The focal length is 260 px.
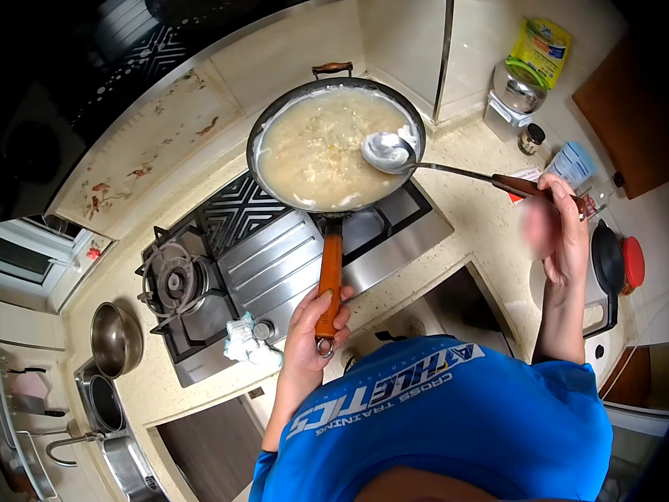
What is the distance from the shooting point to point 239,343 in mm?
482

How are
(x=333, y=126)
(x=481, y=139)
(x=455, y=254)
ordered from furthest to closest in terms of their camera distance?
(x=481, y=139)
(x=455, y=254)
(x=333, y=126)

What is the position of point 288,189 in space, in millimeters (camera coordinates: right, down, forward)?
(-81, -109, 447)

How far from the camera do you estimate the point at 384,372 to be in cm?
26.8

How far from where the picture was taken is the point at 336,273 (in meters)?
0.341

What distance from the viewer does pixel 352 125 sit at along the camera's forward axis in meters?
0.463

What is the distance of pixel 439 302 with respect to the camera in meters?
1.204

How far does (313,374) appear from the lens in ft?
0.994

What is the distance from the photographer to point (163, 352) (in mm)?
547

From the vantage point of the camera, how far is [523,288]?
0.471 metres

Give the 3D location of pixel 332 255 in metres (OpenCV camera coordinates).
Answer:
(-0.003, 0.006, 0.354)

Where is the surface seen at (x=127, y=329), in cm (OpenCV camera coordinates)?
(-56.2, 21.4, 51.1)

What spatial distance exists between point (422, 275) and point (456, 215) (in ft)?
0.553

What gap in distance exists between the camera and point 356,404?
0.244 m

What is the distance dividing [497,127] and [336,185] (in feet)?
1.773

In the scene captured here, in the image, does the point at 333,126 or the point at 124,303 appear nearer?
the point at 333,126

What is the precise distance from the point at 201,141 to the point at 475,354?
73.0 centimetres

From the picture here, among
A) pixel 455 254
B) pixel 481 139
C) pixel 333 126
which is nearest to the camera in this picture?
pixel 333 126

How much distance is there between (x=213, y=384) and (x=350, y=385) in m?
0.423

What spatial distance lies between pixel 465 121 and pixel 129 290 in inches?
44.40

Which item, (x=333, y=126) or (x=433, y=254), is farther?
(x=433, y=254)

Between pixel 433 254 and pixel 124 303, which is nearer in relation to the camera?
pixel 433 254

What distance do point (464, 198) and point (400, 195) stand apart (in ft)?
0.521
